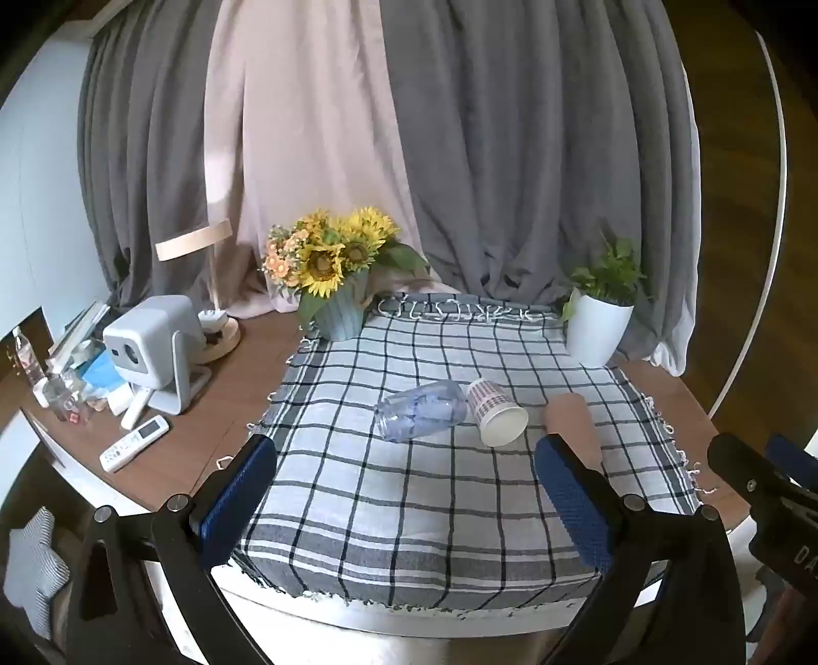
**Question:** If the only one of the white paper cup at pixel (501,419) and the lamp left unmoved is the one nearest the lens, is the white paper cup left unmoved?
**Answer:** yes

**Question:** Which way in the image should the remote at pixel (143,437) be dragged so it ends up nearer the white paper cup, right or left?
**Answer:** right

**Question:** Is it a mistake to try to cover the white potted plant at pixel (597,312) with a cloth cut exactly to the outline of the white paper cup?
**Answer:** yes

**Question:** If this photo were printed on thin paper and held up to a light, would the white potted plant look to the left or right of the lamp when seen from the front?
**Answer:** right

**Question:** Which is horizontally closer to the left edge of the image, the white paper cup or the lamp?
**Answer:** the lamp

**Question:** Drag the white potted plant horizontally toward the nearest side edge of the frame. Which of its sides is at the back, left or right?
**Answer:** left

